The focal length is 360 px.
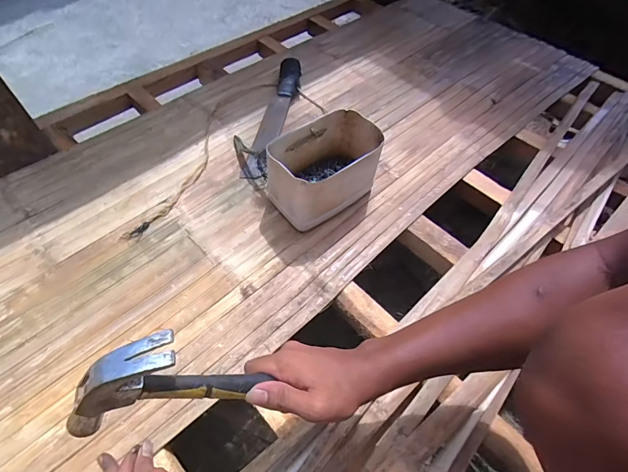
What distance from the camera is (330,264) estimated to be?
1.967 ft

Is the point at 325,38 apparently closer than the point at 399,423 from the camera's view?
No

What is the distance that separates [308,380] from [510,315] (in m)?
0.18

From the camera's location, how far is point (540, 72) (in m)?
0.96

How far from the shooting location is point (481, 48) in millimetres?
1033

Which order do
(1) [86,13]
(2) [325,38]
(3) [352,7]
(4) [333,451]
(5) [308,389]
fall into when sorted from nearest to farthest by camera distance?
(5) [308,389]
(4) [333,451]
(2) [325,38]
(3) [352,7]
(1) [86,13]

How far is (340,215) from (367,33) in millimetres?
662

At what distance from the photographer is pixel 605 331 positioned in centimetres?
17.4

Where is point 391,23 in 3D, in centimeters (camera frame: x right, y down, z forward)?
(22.7, -62.5, 107.9)

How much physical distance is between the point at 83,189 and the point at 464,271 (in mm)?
683

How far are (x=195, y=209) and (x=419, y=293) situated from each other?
589mm

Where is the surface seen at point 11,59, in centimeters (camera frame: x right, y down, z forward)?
(-117.2, -68.1, 135.2)

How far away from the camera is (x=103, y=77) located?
1337mm

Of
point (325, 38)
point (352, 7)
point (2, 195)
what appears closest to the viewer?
point (2, 195)

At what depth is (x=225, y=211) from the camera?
0.65m

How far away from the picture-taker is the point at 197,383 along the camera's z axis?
11.71 inches

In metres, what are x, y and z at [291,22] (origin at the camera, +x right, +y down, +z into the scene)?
(-0.067, -0.632, 1.071)

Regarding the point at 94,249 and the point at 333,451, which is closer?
the point at 333,451

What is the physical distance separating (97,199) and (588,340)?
0.71 metres

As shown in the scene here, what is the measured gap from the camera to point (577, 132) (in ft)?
2.75

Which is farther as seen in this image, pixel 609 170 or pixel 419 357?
pixel 609 170

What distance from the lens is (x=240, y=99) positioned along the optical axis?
0.83 m

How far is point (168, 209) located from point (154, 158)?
13.6cm
